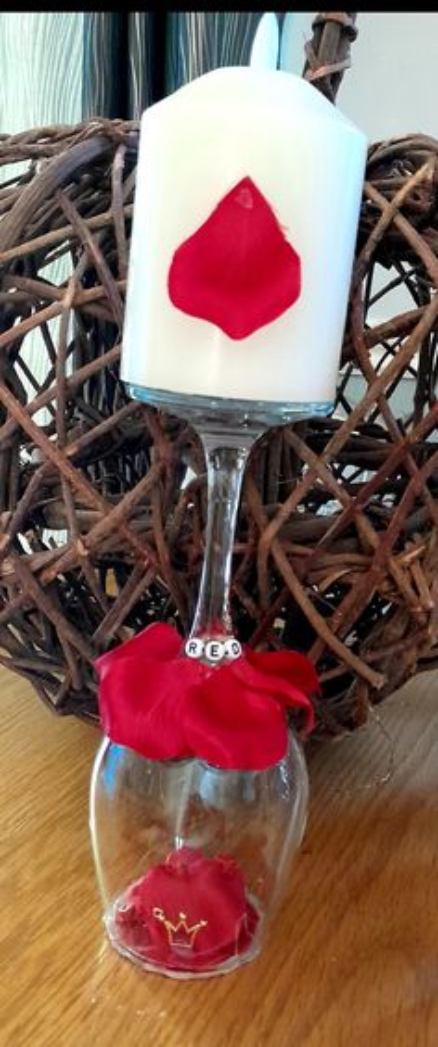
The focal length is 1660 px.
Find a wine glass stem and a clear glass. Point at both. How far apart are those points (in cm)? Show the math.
Wine glass stem: pixel (219, 530), depth ≈ 55.8 cm
Clear glass: pixel (197, 810), depth ≈ 57.9 cm
Gap in the image plane ≈ 9.8 cm
Depth gap = 57.9 - 55.8 = 2.1 cm
Straight-line distance = sqrt(gap in the image plane^2 + depth gap^2) = sqrt(9.8^2 + 2.1^2) = 10.0 cm
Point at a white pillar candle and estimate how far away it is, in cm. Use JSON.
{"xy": [292, 197], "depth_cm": 50.7}
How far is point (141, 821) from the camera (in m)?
0.58
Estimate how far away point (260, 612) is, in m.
0.60
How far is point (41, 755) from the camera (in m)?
0.69
